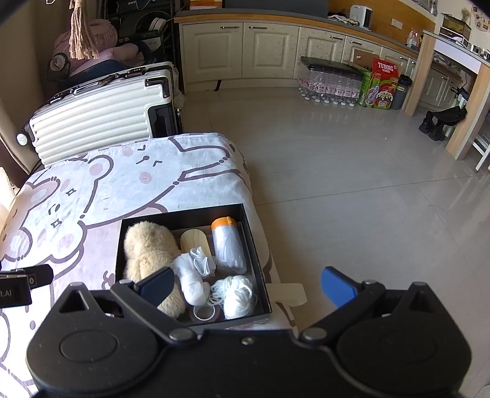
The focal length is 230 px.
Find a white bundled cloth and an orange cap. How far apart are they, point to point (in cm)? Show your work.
White bundled cloth: at (193, 265), depth ~ 28.8 cm
Orange cap: at (225, 220), depth ~ 36.4 cm
Gap in the image plane ~ 6.8 cm
Depth gap = 36.4 - 28.8 = 7.6 cm
Straight-line distance = sqrt(gap in the image plane**2 + depth gap**2) = sqrt(6.8**2 + 7.6**2) = 10.2 cm
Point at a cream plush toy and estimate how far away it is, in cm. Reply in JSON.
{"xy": [150, 246], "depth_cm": 29.2}
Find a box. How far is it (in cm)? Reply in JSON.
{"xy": [380, 80], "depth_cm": 114.5}
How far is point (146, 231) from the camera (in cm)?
30.3
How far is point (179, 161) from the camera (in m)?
0.526
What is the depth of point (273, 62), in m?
1.219
